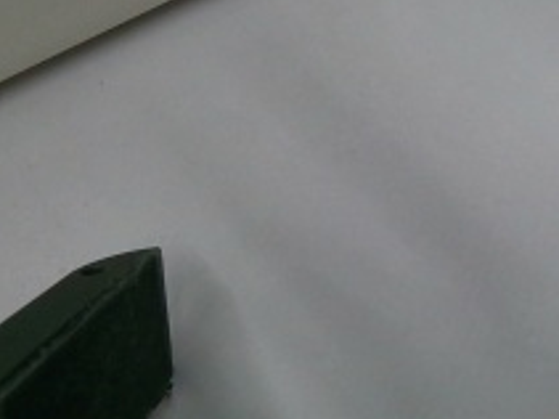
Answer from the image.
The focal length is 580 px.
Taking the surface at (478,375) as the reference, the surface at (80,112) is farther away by 1.2 inches.
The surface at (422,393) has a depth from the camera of 3.3 inches.
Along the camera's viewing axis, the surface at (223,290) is 3.8 inches out.
